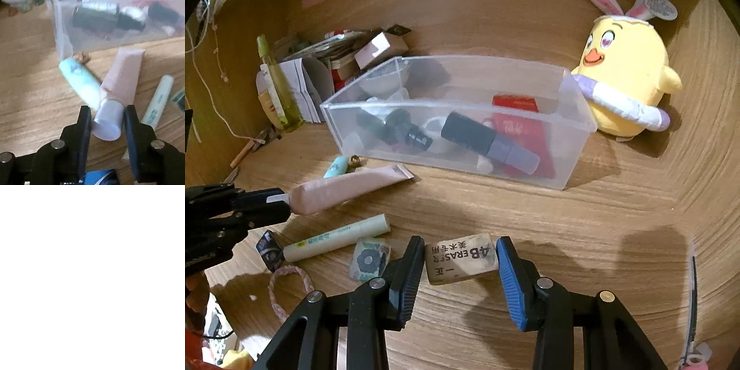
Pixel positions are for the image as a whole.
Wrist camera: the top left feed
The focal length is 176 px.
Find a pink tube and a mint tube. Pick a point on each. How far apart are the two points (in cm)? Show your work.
Pink tube: at (123, 76), depth ≈ 17.4 cm
Mint tube: at (80, 84), depth ≈ 17.4 cm
Offset in the image plane ≈ 4.4 cm
Depth offset = 17.4 − 17.4 = 0.0 cm
Total distance = √(offset in the image plane² + depth offset²) = √(4.4² + 0.0²) = 4.4 cm
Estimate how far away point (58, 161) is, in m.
0.070
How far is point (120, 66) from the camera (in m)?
0.187
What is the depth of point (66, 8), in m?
0.158
